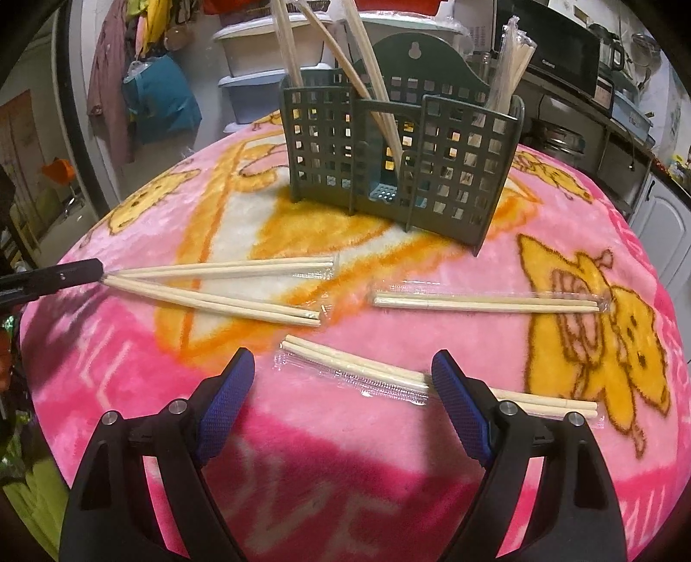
- 3D dist the spot at x=238, y=482 to the dark green utensil holder at pixel x=402, y=160 (millimeters): 210
- closer to camera (the spot at x=142, y=192 vs the dark green utensil holder at pixel x=402, y=160): dark green utensil holder at pixel x=402, y=160
- the spot at x=386, y=61 observed depth (millimeters): 169
